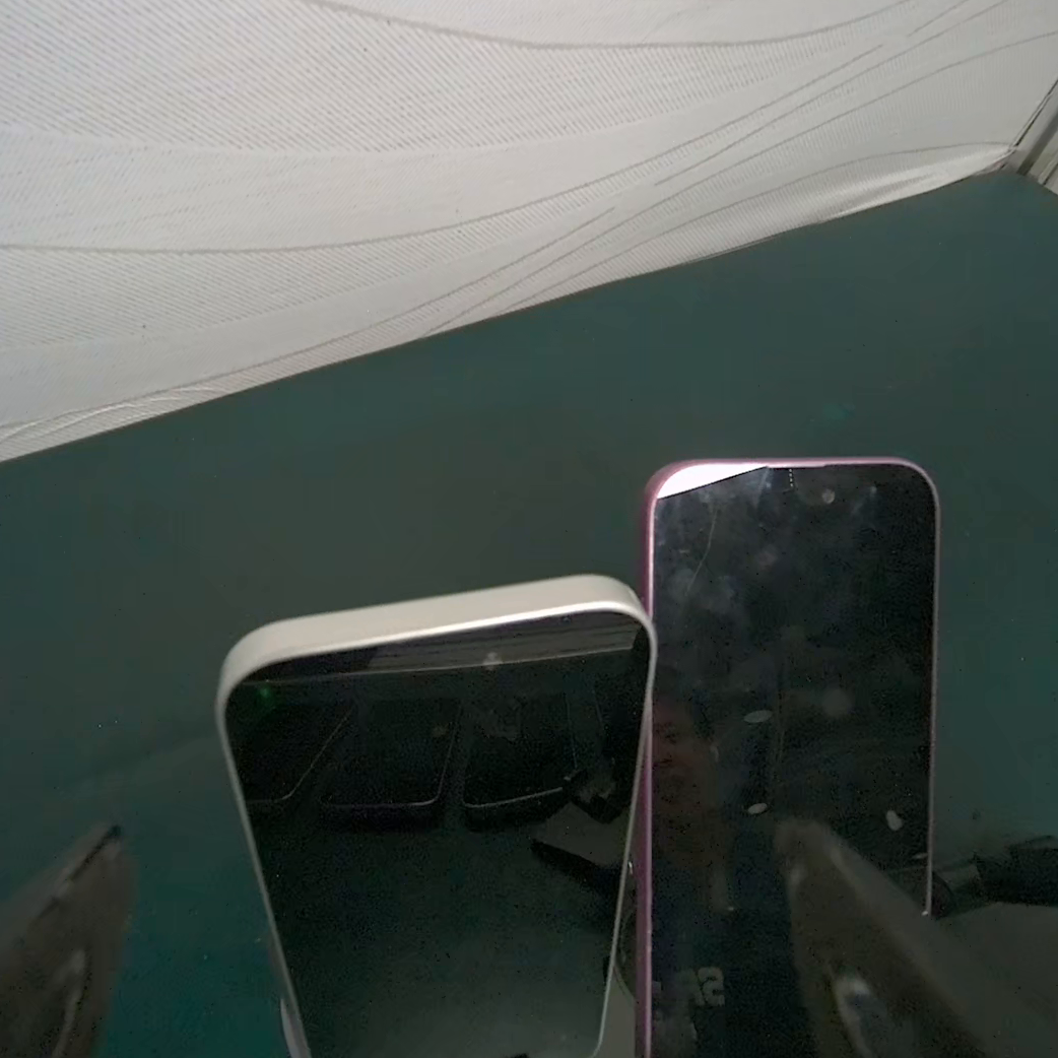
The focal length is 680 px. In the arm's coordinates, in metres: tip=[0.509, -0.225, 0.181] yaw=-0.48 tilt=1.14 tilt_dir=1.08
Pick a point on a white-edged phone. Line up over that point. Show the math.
White-edged phone: pixel (428, 844)
Going straight down, the gripper lands at: (440, 927)
Error right in the image ≈ -0.002 m
Error up in the image ≈ 0.009 m
Image right, in the arm's axes = (cos(yaw), sin(yaw)) = (cos(-0.48), sin(-0.48)) = (0.887, -0.462)
Image up, in the arm's axes = (-sin(yaw), cos(yaw)) = (0.462, 0.887)
Move = error right × image right + error up × image up = -0.002 × (0.887, -0.462) + 0.009 × (0.462, 0.887) = (0.002, 0.009) m
Target = tip + move = (0.509, -0.225) + (0.002, 0.009) = (0.511, -0.216) m
Length of the move = √(0.002² + 0.009²) = 0.009 m
Already lined up (within 0.02 m)? 0.009 < 0.02, so yes
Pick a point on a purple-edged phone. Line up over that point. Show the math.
Purple-edged phone: pixel (792, 652)
Going straight down, the gripper lands at: (440, 927)
Error right in the image ≈ 0.081 m
Error up in the image ≈ 0.049 m
Image right, in the arm's axes = (cos(yaw), sin(yaw)) = (cos(-0.48), sin(-0.48)) = (0.887, -0.462)
Image up, in the arm's axes = (-sin(yaw), cos(yaw)) = (0.462, 0.887)
Move = error right × image right + error up × image up = 0.081 × (0.887, -0.462) + 0.049 × (0.462, 0.887) = (0.094, 0.006) m
Target = tip + move = (0.509, -0.225) + (0.094, 0.006) = (0.603, -0.219) m
Length of the move = √(0.094² + 0.006²) = 0.094 m
Already lined up (within 0.02 m)? 0.094 ≥ 0.02, so no
